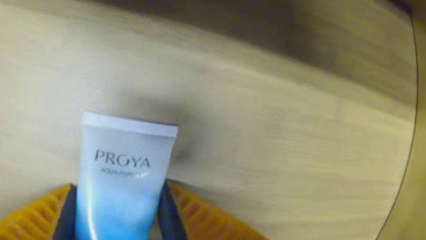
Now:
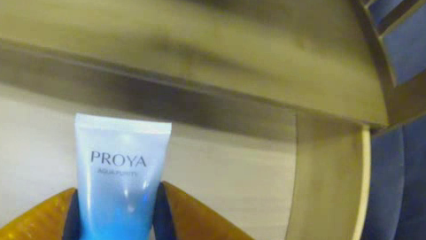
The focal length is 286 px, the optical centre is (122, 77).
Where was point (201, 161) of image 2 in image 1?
[329, 122]
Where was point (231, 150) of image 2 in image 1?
[360, 109]
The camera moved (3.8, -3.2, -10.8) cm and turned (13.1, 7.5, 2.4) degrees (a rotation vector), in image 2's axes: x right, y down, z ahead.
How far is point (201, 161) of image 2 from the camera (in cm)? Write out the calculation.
Match in image 1: (329, 122)
Lens distortion: too large to triangulate
Depth ~ 25.6 cm
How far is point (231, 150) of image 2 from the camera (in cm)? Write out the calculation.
Match in image 1: (360, 109)
Lens distortion: too large to triangulate
Depth ~ 26.4 cm
